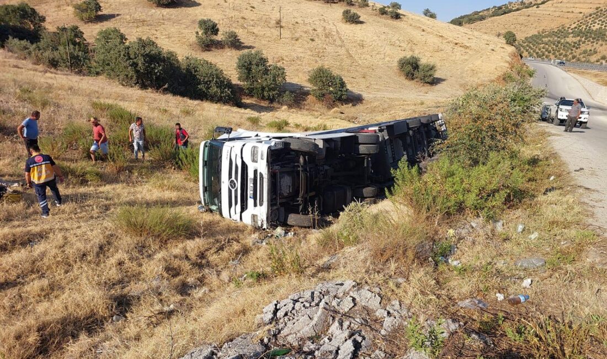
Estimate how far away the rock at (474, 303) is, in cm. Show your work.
Opposite edges: (457, 303), (487, 303)
Physical size ≈ 29.9 cm
Apparent size = 487 − 457 = 30 px
Focal length ≈ 350 px
Distance = focal length × physical size / apparent size = 350 × 29.9 / 30 = 348.8 cm
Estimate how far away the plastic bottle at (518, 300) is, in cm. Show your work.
Opposite edges: (508, 301), (529, 297)
Physical size ≈ 21.8 cm
Apparent size = √((529 − 508)² + (301 − 297)²) = 21 px
Distance = focal length × physical size / apparent size = 350 × 21.8 / 21 = 363.3 cm
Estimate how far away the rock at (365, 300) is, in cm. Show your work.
Opposite edges: (350, 293), (380, 305)
Physical size ≈ 34.1 cm
Apparent size = √((380 − 350)² + (305 − 293)²) = 32 px
Distance = focal length × physical size / apparent size = 350 × 34.1 / 32 = 373.0 cm
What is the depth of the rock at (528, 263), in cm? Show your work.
Opposite edges: (515, 264), (545, 261)
Physical size ≈ 37.4 cm
Apparent size = √((545 − 515)² + (264 − 261)²) = 30 px
Distance = focal length × physical size / apparent size = 350 × 37.4 / 30 = 436.3 cm
